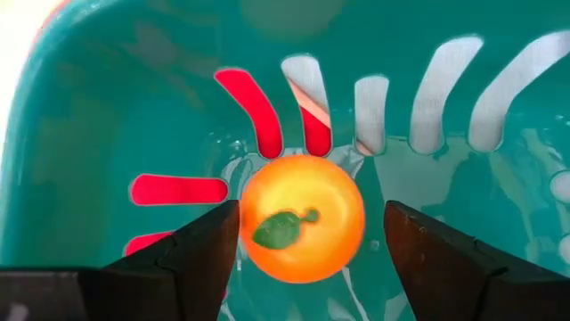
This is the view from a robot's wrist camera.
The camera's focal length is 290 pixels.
Query: Suppose a robot must pull the teal tupperware, not push it, so it ends up further off-centre in the image. Which side of the teal tupperware should the gripper hold, right or left? Answer in JSON.
Result: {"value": "right"}
Query: If each object's y is its pixel distance from the top edge of the image, which is farther from zero, the round orange fruit at (301,206) or the teal tupperware? Answer in JSON.
Result: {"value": "the round orange fruit"}
Query: Which of the teal tupperware or the round orange fruit at (301,206) does not have the other one to its left, from the camera's view? Answer in JSON.
Result: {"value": "the round orange fruit"}
Query: Does a band rising from the image's bottom edge touch the teal tupperware before it touches the round orange fruit at (301,206)? Answer in JSON.
Result: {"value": "no"}
